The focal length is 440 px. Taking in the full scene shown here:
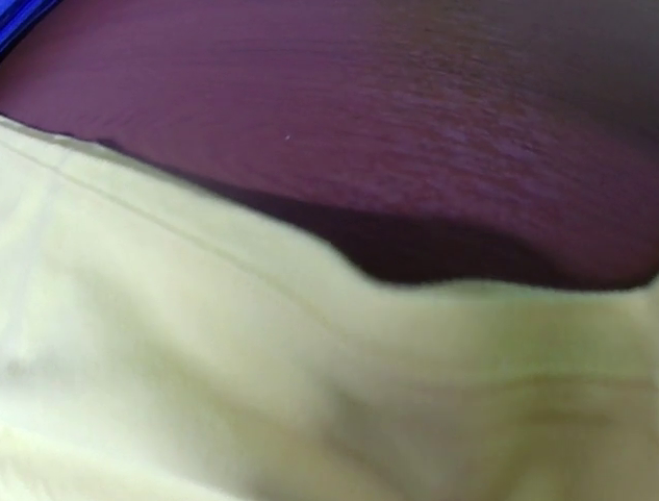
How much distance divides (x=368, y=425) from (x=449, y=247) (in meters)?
0.049

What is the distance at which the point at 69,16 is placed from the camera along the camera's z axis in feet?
0.716

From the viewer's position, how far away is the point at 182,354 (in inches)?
5.05

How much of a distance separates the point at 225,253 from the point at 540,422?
10.0 centimetres

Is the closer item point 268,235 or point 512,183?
point 512,183

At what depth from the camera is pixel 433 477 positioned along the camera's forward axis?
9.5 centimetres

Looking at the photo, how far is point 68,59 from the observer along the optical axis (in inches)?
7.94

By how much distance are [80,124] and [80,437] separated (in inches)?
5.62

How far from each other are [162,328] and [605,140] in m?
0.144

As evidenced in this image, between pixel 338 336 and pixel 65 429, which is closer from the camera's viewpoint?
pixel 338 336

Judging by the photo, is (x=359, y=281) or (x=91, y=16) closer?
(x=359, y=281)

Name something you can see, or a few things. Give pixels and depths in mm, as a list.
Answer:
- cloth [261, 374]: 118 mm

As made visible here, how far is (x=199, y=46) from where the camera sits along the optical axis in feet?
0.509

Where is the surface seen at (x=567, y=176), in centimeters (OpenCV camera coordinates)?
(6.1, -2.0, 9.8)

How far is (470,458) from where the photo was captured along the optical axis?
0.093 metres

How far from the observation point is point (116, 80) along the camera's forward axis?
0.572 ft

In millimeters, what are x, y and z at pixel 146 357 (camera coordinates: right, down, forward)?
(-61, 34, 133)

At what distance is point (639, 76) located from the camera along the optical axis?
0.092 m
